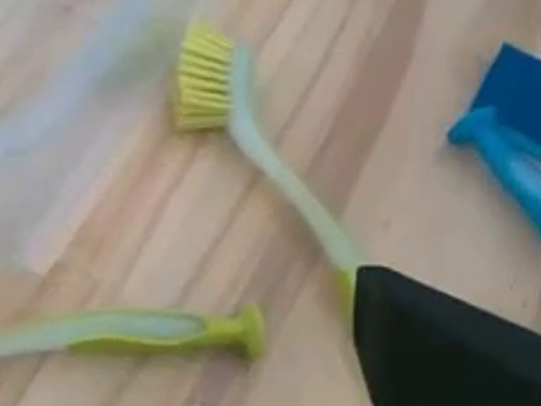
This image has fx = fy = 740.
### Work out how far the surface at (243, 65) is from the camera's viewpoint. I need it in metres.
0.431 m

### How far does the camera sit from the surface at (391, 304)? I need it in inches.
3.9 in

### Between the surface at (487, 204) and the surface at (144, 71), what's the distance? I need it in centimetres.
20.7 cm

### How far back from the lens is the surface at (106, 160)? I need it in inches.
16.1 in

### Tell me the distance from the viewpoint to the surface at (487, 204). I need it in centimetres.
45.3 cm

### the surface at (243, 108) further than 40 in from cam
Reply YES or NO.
NO

